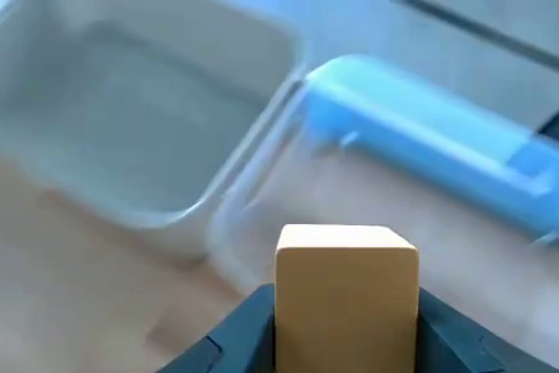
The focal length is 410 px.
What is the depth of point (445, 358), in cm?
7.1
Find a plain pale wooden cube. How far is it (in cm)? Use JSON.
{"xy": [344, 302], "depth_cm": 8.4}
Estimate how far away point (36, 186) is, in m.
0.276
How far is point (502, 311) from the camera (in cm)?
26.6
